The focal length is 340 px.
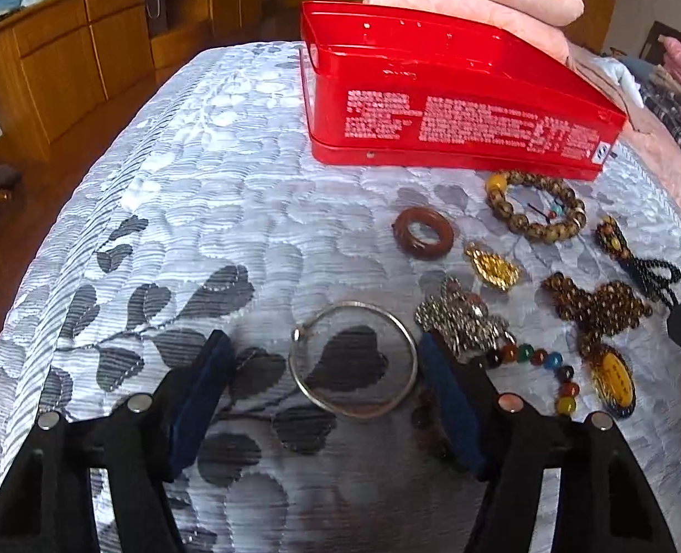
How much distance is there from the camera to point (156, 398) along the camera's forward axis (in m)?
0.073

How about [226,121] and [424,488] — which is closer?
[424,488]

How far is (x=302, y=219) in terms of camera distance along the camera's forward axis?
0.162 meters

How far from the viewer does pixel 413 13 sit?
28.8 centimetres

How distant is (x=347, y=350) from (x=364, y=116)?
4.74 inches

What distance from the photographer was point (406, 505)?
90 mm

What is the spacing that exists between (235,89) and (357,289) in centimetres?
22.2

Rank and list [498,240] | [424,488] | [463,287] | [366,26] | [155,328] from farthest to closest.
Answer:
[366,26]
[498,240]
[463,287]
[155,328]
[424,488]

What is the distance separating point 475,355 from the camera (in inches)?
4.81

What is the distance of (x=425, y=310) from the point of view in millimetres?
134

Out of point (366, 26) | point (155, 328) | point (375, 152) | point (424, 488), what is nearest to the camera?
point (424, 488)

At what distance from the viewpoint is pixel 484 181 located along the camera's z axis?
0.197m

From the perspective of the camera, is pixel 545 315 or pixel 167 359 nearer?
pixel 167 359

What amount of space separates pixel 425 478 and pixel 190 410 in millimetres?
76

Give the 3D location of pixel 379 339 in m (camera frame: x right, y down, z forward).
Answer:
(0.015, 0.024, 0.127)

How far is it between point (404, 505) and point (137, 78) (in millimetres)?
1895

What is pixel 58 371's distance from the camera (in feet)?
0.325

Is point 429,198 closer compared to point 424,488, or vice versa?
point 424,488

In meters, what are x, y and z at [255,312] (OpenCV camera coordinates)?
(-0.033, 0.014, 0.129)

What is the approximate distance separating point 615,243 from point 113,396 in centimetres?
26.4

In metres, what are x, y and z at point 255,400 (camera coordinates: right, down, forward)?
(-0.028, 0.042, 0.108)

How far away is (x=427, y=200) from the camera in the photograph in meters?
0.180

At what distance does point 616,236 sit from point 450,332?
143 millimetres
